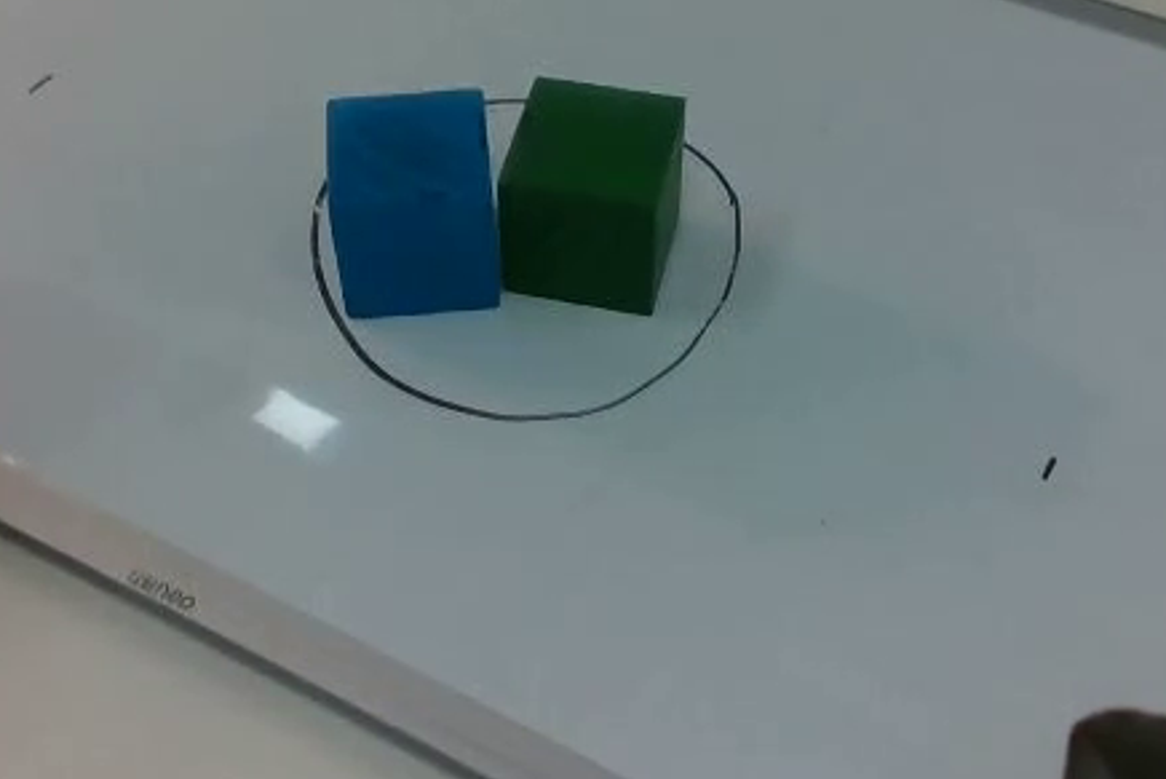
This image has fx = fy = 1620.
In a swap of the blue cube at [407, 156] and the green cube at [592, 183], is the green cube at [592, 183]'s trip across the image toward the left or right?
Left
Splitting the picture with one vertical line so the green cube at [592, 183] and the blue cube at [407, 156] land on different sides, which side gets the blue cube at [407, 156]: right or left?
Left
